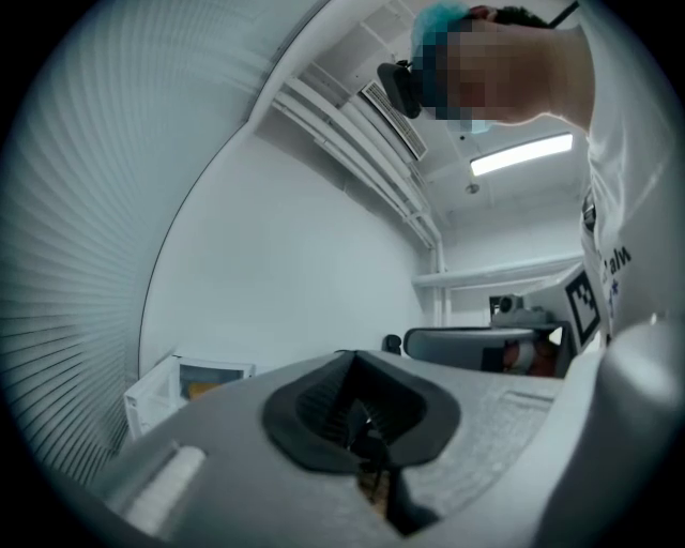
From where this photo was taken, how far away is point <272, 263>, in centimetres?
120.3 centimetres
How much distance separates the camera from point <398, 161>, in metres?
1.620 metres
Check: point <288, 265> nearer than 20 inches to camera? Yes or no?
No
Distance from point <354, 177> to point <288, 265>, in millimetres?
1704 millimetres
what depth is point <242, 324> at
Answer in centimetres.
97.8 centimetres
